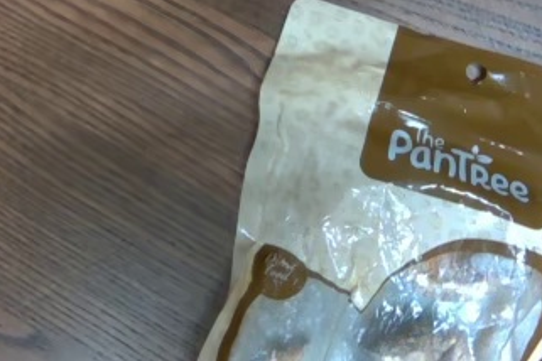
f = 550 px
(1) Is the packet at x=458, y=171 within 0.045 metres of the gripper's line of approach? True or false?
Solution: false
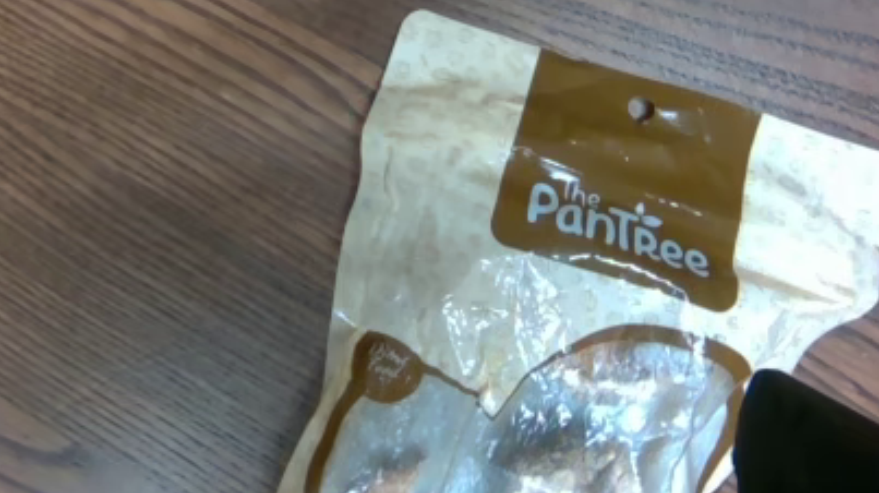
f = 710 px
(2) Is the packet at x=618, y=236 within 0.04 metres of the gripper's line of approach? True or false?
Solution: false
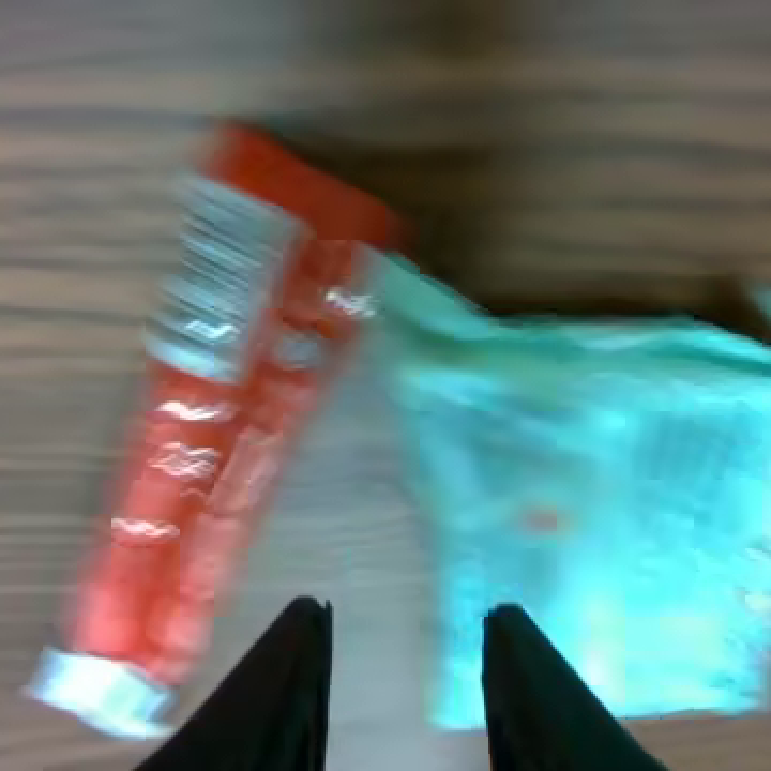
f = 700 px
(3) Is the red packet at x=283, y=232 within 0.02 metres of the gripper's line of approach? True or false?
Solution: false
